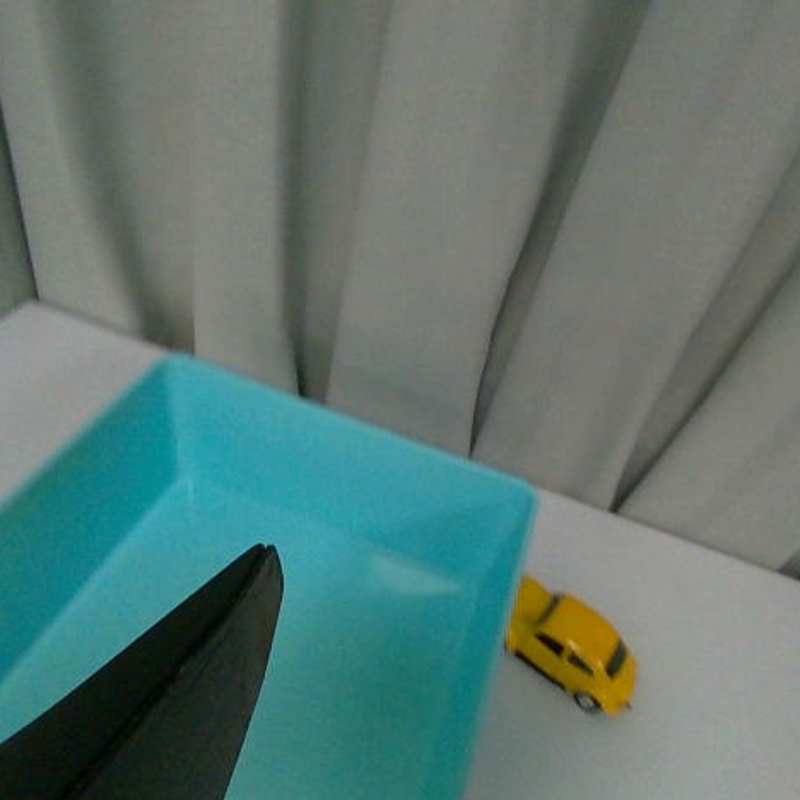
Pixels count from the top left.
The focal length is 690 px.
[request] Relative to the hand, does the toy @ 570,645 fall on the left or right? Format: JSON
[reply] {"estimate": "right"}
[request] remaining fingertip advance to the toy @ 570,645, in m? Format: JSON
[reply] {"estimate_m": 0.203}
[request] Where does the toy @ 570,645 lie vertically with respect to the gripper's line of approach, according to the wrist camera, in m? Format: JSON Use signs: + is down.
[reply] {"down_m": 0.257}
